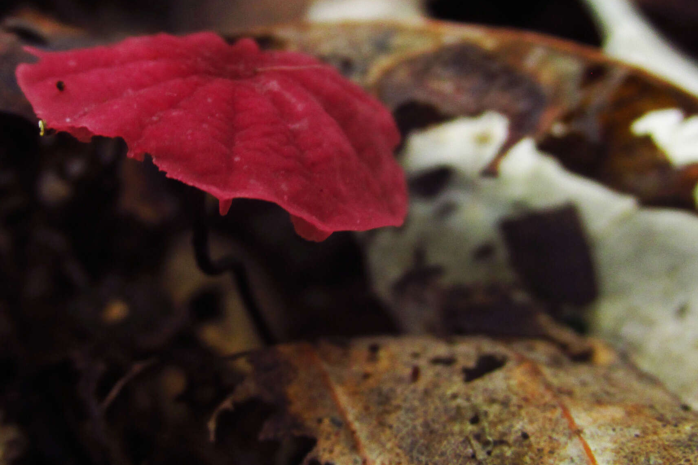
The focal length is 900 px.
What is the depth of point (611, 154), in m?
0.05
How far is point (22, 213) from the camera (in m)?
0.05
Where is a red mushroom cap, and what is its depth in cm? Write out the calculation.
Pixel: (234, 122)
Endpoints: (20, 65), (404, 179)
Apparent span = sqrt((404 - 20)**2 + (179 - 65)**2) = 401 px
Actual span ~ 1.8 cm
Depth = focal length * actual span / apparent span = 900 * 1.8 / 401 = 4.0 cm
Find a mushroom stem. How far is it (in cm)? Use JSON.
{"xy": [226, 266], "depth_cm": 4.7}
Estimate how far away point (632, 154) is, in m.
0.05
